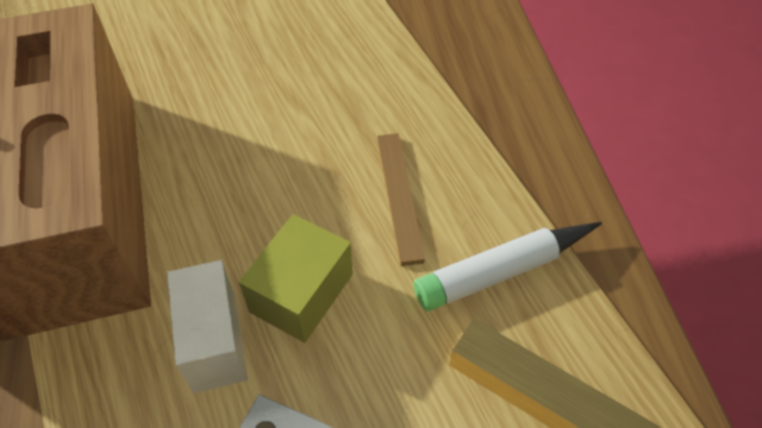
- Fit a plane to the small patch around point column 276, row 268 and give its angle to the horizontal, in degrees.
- Approx. 0°.
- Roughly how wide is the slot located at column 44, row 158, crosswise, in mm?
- Approx. 21 mm.
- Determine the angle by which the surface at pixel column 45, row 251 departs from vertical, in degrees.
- Approx. 0°.
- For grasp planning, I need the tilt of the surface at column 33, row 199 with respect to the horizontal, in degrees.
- Approx. 0°.
